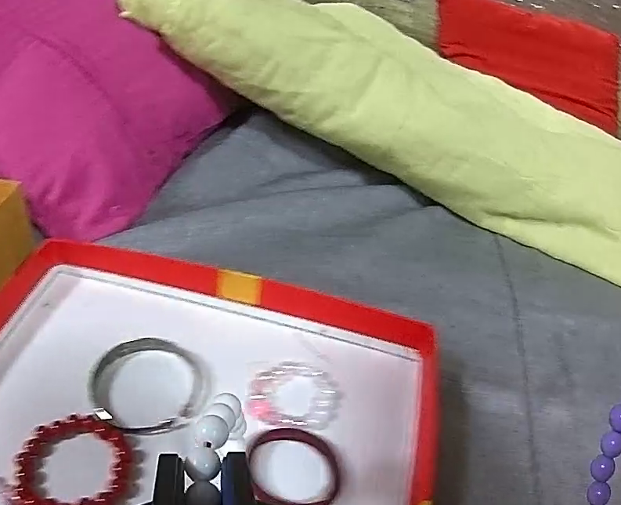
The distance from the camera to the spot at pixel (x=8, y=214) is 29.4 cm.
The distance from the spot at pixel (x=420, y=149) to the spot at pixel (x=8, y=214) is 35.3 cm.
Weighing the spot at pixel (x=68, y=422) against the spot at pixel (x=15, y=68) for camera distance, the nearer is the spot at pixel (x=68, y=422).
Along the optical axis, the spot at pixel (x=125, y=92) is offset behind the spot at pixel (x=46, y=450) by 18.8 cm.
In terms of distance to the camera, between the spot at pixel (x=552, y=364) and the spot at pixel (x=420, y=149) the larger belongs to the spot at pixel (x=420, y=149).
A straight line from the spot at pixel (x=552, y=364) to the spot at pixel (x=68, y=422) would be 33.8 cm long.
